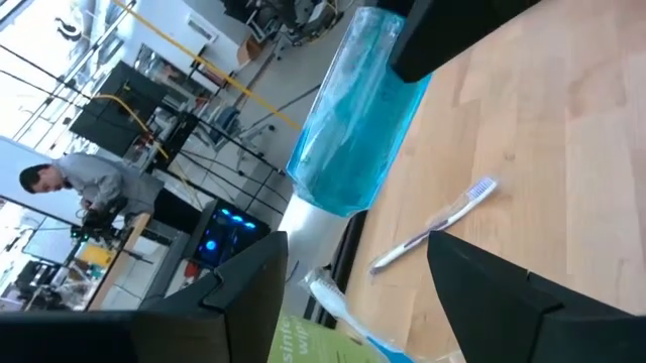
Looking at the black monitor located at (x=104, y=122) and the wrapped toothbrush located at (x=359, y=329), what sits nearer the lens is the wrapped toothbrush.
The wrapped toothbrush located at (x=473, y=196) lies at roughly 35.6 cm from the camera.
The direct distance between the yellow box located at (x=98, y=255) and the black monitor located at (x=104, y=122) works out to 90.8 cm.
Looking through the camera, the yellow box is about 219.1 cm away.
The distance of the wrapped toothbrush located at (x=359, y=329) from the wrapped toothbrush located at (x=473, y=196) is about 20.6 cm.
